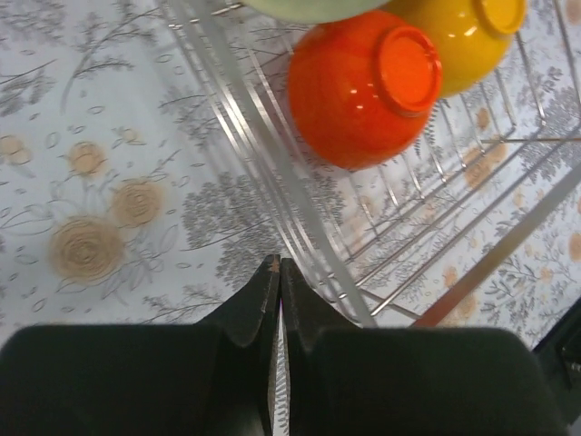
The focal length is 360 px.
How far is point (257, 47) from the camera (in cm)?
26.2
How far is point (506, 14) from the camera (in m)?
0.254
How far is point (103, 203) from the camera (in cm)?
21.9
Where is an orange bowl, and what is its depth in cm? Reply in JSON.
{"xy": [366, 72], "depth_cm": 21.0}
